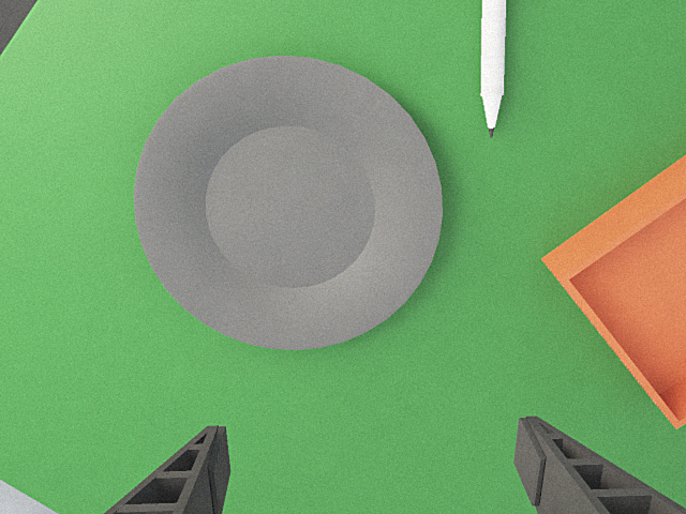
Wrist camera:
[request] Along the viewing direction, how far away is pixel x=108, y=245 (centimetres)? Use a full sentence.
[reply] The estimated depth of pixel x=108, y=245 from the camera is 38.5 centimetres.
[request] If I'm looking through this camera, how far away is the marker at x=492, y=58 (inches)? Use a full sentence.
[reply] In camera coordinates, the marker at x=492, y=58 has a depth of 13.0 inches.
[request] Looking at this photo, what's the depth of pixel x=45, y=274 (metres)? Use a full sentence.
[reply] The camera sees pixel x=45, y=274 at a depth of 0.392 metres.
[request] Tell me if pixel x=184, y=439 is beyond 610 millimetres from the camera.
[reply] no
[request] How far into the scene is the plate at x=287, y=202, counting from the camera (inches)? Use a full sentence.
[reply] The camera is separated from the plate at x=287, y=202 by 14.6 inches.
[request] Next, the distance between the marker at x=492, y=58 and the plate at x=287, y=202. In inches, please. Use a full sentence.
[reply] The estimated distance from the plate at x=287, y=202 to the marker at x=492, y=58 is 5.8 inches.
